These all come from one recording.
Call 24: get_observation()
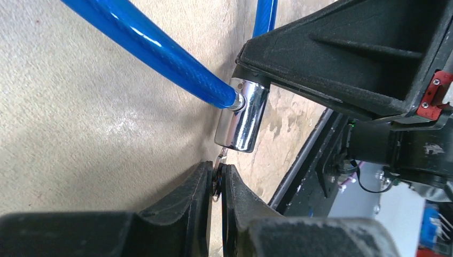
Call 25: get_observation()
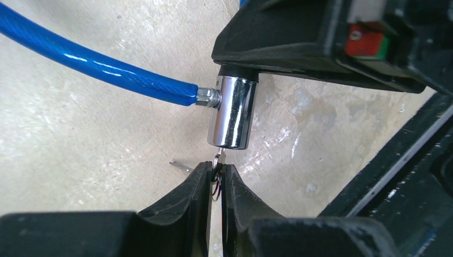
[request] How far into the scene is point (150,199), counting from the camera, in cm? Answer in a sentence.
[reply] I'd estimate 17.4 centimetres.
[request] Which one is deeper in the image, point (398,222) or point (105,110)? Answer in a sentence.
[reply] Point (398,222) sits farther back.
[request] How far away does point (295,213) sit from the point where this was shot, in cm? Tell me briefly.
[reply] Roughly 19.9 centimetres.
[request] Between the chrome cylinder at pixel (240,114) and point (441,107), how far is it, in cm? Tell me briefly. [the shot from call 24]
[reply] About 8.8 centimetres apart.
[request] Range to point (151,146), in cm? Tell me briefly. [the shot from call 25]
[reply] Maybe 17.2 centimetres.
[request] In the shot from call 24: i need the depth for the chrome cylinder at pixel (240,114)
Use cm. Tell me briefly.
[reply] Approximately 12.9 centimetres.
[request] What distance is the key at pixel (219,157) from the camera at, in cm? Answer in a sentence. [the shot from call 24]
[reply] That's 14.6 centimetres.
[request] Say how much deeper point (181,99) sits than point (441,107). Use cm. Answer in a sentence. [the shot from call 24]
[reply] My estimate is 4.2 centimetres.
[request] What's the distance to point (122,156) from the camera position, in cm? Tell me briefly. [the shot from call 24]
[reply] Depth: 11.4 centimetres.
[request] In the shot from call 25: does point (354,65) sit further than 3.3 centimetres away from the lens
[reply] yes
